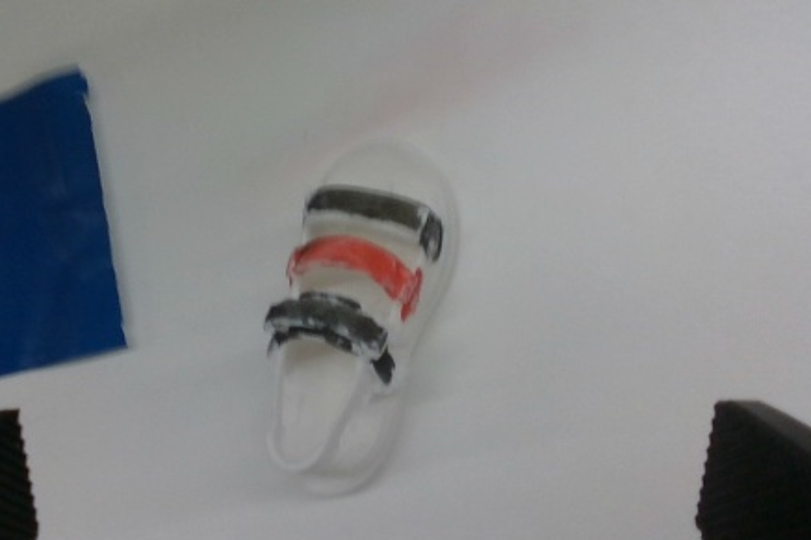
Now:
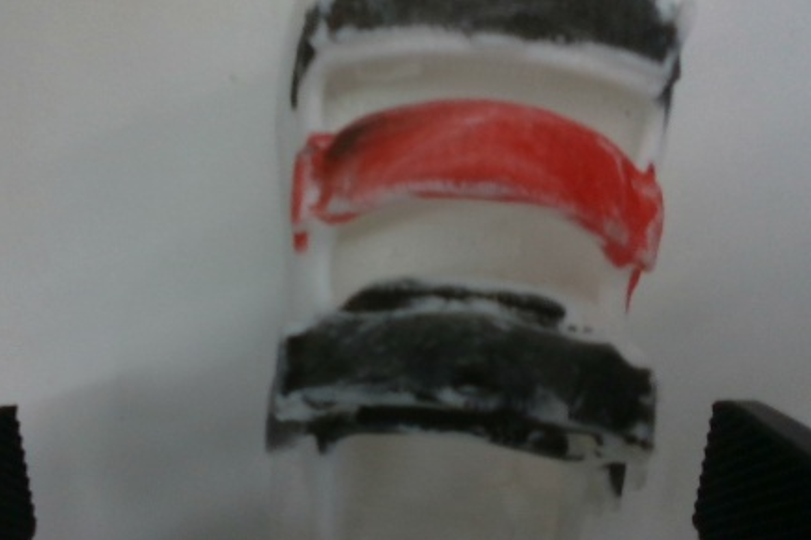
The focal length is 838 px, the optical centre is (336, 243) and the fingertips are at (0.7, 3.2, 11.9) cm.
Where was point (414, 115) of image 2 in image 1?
[326, 239]
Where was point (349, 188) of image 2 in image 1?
[302, 261]
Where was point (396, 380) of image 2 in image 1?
[297, 317]
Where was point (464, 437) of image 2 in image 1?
[318, 340]
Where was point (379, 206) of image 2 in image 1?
[310, 268]
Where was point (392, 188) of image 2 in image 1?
[313, 261]
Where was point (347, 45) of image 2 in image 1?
[313, 215]
